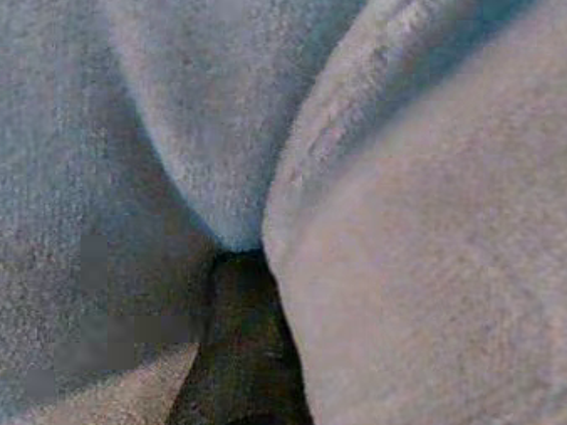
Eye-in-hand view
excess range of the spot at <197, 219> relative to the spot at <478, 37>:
2.1 cm
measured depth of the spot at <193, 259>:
8.4 cm
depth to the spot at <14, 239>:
7.2 cm
